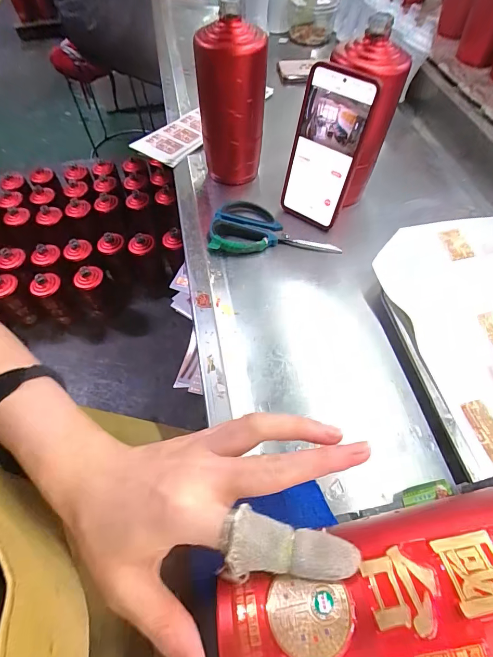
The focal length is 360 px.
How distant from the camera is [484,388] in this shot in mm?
355

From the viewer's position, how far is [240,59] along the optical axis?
1.339ft

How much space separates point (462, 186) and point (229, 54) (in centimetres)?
39.8

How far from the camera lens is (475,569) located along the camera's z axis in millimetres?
163

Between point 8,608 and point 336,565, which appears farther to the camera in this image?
point 336,565

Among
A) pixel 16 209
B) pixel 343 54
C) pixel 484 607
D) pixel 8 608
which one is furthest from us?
pixel 16 209

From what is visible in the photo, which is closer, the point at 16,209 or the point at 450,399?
the point at 450,399

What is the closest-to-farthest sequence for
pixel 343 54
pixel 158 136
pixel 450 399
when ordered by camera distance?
pixel 450 399
pixel 343 54
pixel 158 136

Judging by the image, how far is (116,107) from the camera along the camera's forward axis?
178.1 centimetres

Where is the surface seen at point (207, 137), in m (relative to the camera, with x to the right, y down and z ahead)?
(-0.052, -0.257, 0.488)

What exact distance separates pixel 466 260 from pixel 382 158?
244mm

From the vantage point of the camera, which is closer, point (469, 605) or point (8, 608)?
point (8, 608)

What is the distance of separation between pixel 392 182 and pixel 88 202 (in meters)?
0.96

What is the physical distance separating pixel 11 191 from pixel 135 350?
28.01 inches

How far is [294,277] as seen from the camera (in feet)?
1.43

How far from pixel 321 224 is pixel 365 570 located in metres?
0.40

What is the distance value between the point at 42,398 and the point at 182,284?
1.677 ft

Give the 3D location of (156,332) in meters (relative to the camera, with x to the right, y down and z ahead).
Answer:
(-0.275, 0.012, 1.106)

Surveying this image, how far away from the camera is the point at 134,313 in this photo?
1.13 metres

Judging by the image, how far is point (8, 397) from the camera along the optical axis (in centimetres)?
25.3

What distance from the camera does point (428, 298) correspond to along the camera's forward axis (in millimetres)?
398

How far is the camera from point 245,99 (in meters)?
0.44

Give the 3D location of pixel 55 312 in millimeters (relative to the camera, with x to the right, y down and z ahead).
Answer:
(-546, -45, 1039)
